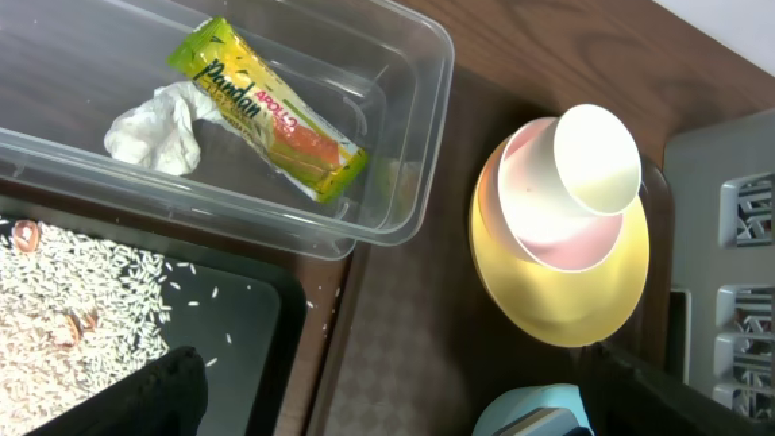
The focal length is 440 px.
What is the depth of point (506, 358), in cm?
34.9
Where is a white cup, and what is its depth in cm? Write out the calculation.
Location: (596, 159)
Opposite edges: (535, 203), (629, 137)
Size in pixels = √((629 - 535)² + (203 - 137)²) = 115 px
Real size ≈ 8.1 cm
Distance from the camera = focal length × real size / size in pixels = 440 × 8.1 / 115 = 31.0 cm
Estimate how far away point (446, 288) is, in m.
0.34
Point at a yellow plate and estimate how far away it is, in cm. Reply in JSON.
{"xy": [562, 308], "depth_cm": 37.0}
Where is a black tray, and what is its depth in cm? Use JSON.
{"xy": [245, 321], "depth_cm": 28.4}
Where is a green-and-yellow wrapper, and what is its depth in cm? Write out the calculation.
Location: (268, 108)
Opposite edges: (188, 35), (346, 186)
Size in pixels = √((346 - 188)² + (186 - 35)²) = 219 px
Real size ≈ 13.5 cm
Distance from the camera = focal length × real size / size in pixels = 440 × 13.5 / 219 = 27.1 cm
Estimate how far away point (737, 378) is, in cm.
34.5
